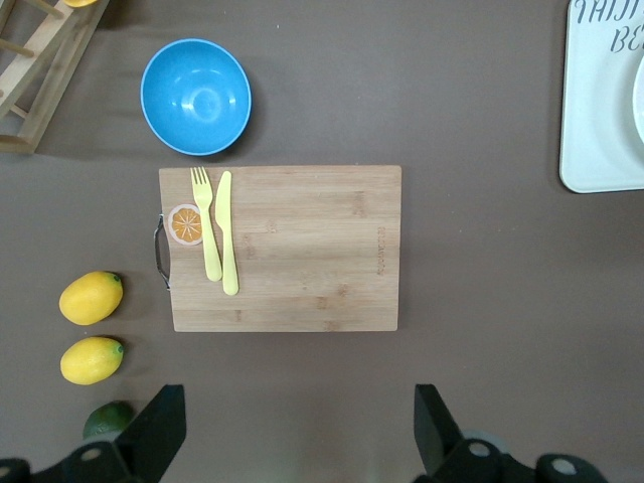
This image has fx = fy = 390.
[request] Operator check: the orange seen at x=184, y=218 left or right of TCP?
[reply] Left
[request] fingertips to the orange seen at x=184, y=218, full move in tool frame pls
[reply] 7.2 in to the left; 2.6 in up; 14.8 in forward
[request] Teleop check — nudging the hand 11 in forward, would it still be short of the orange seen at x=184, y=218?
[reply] Yes
